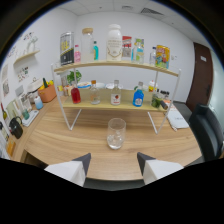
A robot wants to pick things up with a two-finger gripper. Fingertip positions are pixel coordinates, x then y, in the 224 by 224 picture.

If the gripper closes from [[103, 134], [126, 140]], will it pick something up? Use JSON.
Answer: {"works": false, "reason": "slips"}

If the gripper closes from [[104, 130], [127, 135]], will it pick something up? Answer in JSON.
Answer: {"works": true}

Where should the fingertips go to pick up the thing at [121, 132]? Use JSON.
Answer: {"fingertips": [[105, 128], [128, 130]]}

